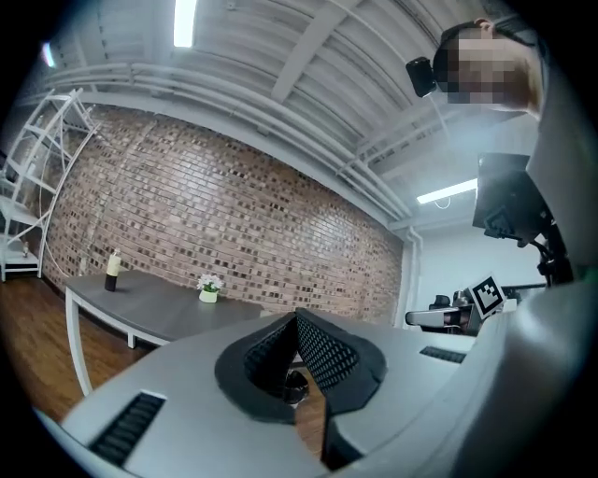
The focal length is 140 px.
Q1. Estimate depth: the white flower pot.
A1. 0.861m

